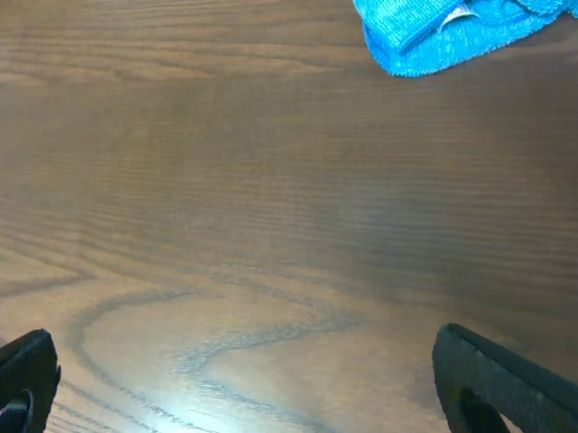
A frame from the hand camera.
**State the lateral offset of the blue cloth at [418, 47] with respect to the gripper tips.**
For the fingers to line up with the blue cloth at [418, 47], the hand should shift 12.1 centimetres to the right.

**How far in front of the end effector tip, along its axis, is the blue cloth at [418, 47]?**
Along the tool axis, the blue cloth at [418, 47] sits beyond the tool tip by 21.4 centimetres.

